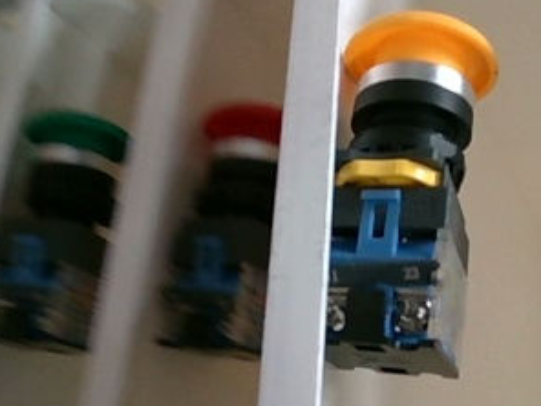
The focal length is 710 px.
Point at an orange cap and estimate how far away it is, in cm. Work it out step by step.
Location: (432, 37)
Edges: (351, 39), (496, 60)
Size in pixels = √((496 − 351)² + (60 − 39)²) = 147 px
True size ≈ 3.6 cm
Distance = focal length × true size ÷ size in pixels = 710 × 3.6 ÷ 147 = 17.4 cm
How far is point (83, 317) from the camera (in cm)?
22.3
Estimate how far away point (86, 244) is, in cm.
22.5
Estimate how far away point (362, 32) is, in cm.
17.4
